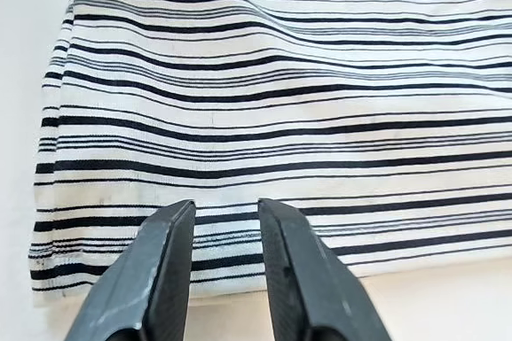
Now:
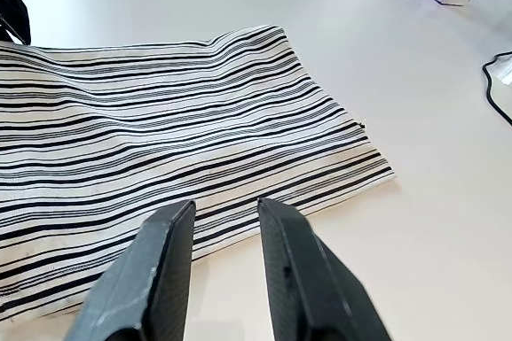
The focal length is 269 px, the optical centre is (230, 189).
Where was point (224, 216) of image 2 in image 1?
[404, 218]
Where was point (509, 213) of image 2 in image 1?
out of view
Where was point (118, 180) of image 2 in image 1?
[245, 111]
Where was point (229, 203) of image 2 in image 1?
[415, 197]
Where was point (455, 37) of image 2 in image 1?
out of view
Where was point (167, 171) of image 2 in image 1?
[325, 115]
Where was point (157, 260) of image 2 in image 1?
on the gripper
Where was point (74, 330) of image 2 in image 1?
on the gripper
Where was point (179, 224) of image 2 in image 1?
on the gripper
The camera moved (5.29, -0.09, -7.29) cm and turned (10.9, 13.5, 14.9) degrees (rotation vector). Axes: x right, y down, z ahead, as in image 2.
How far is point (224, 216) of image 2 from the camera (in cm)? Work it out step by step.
In image 1: (404, 218)
Lens distortion: small
Without the rotation = (404, 218) rotated by (-10.9, -13.5, -14.9) degrees = (335, 230)
Shift in x = 335 - 224 = 111 px
Pixels from centre = 335 - 230 = 105 px
Depth = (focal length · move right - pixels from centre · move ahead) / shift = (269 · 5.29 - 105 · (-7.29)) / 111 = (1423.01 - (-765.45)) / 111 = 2188.46 / 111 = 19.7 cm
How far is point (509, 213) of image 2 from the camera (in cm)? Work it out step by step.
In image 1: out of view, so can't triangulate
Depth ≈ 26.7 cm
